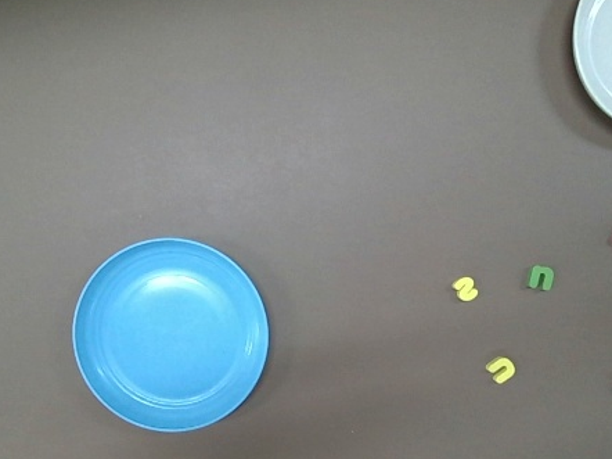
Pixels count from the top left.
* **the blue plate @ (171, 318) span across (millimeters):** 198
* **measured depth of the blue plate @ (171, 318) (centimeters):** 56.0
